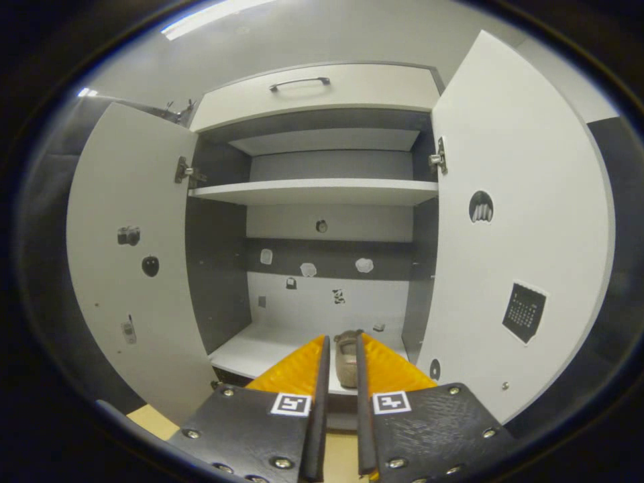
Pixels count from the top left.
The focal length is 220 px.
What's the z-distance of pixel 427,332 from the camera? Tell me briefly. It's about 11.1 inches away.
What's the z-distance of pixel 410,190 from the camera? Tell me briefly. It's about 13.0 inches away.
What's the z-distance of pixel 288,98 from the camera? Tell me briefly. It's about 12.3 inches away.
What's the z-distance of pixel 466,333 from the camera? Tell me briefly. It's about 6.4 inches away.
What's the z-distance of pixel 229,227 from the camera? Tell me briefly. It's about 22.2 inches away.
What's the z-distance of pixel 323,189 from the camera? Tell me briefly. It's about 14.4 inches away.
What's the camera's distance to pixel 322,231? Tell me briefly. Depth: 24.3 inches.
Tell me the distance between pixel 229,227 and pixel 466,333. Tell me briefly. The distance is about 23.2 inches.
